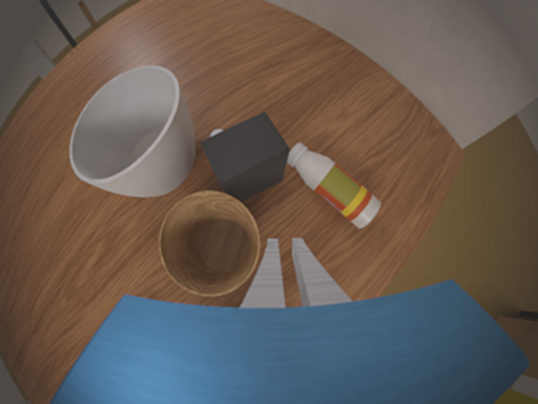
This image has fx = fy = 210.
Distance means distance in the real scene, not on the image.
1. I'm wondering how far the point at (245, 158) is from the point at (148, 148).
3 in
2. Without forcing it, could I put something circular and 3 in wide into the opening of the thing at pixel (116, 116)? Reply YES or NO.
YES
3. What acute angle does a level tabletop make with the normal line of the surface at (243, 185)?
0 degrees
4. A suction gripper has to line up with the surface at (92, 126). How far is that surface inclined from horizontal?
87 degrees
